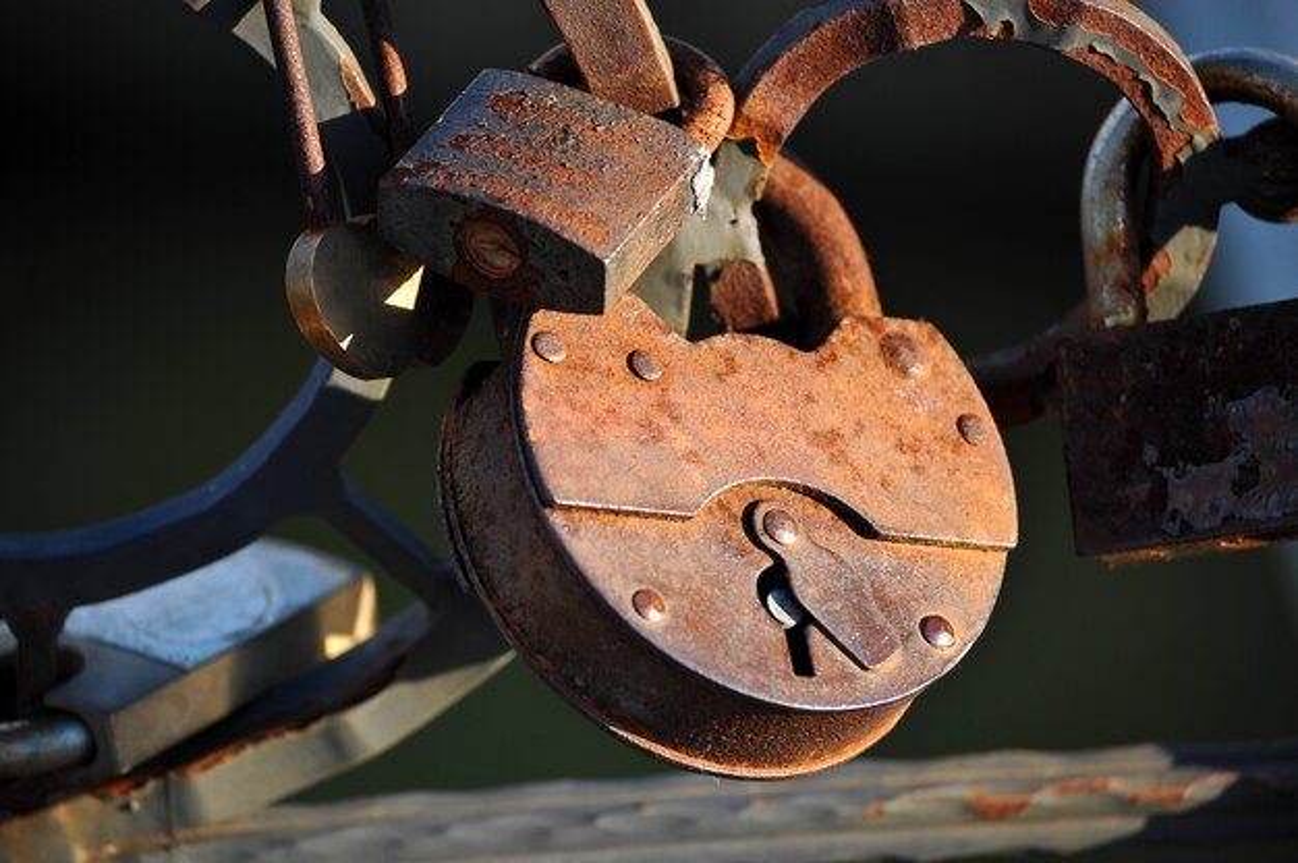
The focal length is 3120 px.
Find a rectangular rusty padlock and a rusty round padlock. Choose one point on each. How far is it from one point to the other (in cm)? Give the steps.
Rectangular rusty padlock: pixel (544, 193), depth ≈ 42.7 cm
Rusty round padlock: pixel (732, 523), depth ≈ 44.3 cm
Gap in the image plane ≈ 5.3 cm
Depth gap = 44.3 − 42.7 = 1.6 cm
Straight-line distance = √(gap in the image plane² + depth gap²) = √(5.3² + 1.6²) = 5.5 cm
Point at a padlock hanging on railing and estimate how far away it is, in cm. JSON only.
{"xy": [1201, 374], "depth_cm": 48.5}
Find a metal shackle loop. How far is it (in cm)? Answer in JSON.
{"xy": [689, 79], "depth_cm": 46.5}
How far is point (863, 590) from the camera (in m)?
0.448
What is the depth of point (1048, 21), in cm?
47.2
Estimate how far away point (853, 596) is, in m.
0.446
